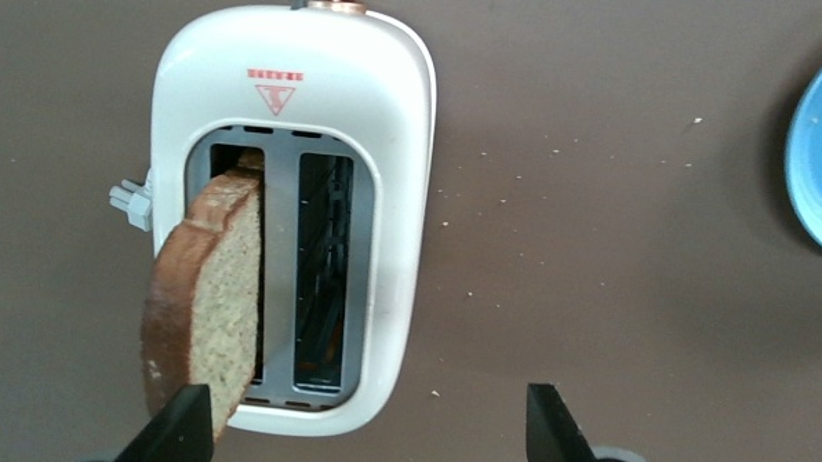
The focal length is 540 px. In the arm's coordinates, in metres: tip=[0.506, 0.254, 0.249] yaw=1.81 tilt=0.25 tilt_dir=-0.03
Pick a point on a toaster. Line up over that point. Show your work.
Toaster: pixel (379, 215)
Spot straight below the gripper: (395, 263)
Gap right in the picture ≈ -0.005 m
Gap up in the picture ≈ 0.024 m
Picture right, in the arm's axes = (cos(yaw), sin(yaw)) = (cos(1.81), sin(1.81)) = (-0.237, 0.972)
Picture up, in the arm's axes = (-sin(yaw), cos(yaw)) = (-0.972, -0.237)
Move = gap right × picture right + gap up × picture up = -0.005 × (-0.237, 0.972) + 0.024 × (-0.972, -0.237) = (-0.022, -0.011) m
Target = tip + move = (0.506, 0.254) + (-0.022, -0.011) = (0.484, 0.243) m
Distance to move = √((-0.022)² + (-0.011)²) = 0.025 m
Lined up before moving (within 0.02 m)? 0.025 ≥ 0.02, so no
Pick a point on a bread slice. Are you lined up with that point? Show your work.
Bread slice: pixel (208, 304)
Spot straight below the gripper: (395, 263)
Gap right in the picture ≈ -0.066 m
Gap up in the picture ≈ 0.008 m, ignoring height (the point only appears below the landing spot because of the viewpoint)
Picture right, in the arm's axes = (cos(yaw), sin(yaw)) = (cos(1.81), sin(1.81)) = (-0.237, 0.972)
Picture up, in the arm's axes = (-sin(yaw), cos(yaw)) = (-0.972, -0.237)
Move = gap right × picture right + gap up × picture up = -0.066 × (-0.237, 0.972) + 0.008 × (-0.972, -0.237) = (0.008, -0.066) m
Target = tip + move = (0.506, 0.254) + (0.008, -0.066) = (0.514, 0.188) m
Distance to move = √(0.008² + (-0.066)²) = 0.066 m
Lined up (within 0.02 m)? 0.066 ≥ 0.02, so no
